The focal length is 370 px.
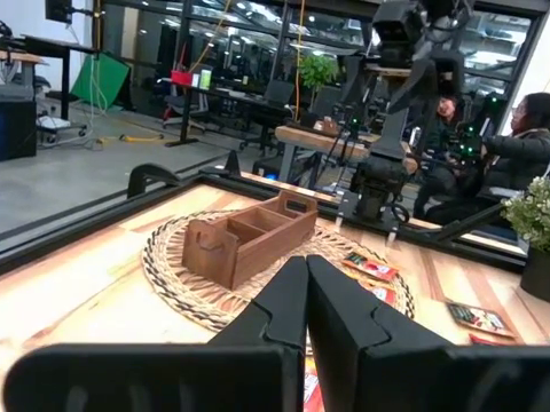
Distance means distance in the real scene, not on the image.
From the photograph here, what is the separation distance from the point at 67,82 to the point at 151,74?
1.057 meters

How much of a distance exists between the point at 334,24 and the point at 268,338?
4.459 metres

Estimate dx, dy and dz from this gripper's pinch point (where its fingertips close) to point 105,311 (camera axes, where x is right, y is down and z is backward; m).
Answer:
(-0.177, 0.084, -0.254)

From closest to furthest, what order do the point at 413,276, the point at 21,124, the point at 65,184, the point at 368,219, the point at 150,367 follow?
the point at 150,367 < the point at 413,276 < the point at 368,219 < the point at 65,184 < the point at 21,124

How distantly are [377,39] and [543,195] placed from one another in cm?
35.3

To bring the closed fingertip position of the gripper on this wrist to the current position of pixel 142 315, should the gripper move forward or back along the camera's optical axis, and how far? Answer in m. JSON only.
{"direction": "forward", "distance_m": 0.262}

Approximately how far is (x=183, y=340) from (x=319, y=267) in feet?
0.966

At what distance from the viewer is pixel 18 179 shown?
9.073 feet

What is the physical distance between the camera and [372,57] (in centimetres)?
54.7

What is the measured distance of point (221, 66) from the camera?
4364 mm

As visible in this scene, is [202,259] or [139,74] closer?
[202,259]

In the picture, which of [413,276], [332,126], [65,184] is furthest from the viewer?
[65,184]

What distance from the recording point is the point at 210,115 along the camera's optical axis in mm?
4644

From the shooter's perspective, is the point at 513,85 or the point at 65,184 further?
the point at 513,85

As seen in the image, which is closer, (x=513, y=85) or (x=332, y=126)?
(x=332, y=126)

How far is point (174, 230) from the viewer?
0.563m

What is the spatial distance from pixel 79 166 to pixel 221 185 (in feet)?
9.756

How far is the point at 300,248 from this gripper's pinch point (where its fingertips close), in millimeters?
484

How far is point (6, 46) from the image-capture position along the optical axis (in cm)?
276.6

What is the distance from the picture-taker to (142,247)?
0.500 meters

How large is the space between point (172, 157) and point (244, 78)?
1261mm

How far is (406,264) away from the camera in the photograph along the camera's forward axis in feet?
2.054

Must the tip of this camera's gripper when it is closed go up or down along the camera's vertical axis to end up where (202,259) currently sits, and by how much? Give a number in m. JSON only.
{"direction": "down", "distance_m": 0.046}

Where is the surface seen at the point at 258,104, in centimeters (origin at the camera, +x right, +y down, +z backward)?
(-16.8, -101.9, -374.7)

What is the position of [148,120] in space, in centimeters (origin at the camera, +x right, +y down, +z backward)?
(-171.0, -115.2, -500.9)

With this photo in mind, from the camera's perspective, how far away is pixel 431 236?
2.366ft

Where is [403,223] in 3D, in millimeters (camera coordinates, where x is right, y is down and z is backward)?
(265, 37, -765)
